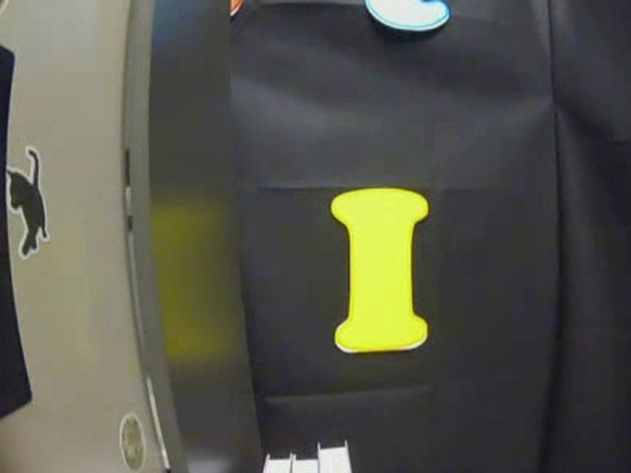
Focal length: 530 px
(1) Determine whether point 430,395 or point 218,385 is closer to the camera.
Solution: Point 218,385.
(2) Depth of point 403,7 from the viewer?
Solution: 881 mm.
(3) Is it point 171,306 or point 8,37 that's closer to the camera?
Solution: Point 8,37.
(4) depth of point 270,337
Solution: 829 mm.
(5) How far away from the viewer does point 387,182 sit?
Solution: 879 mm.
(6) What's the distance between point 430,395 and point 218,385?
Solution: 530 mm.
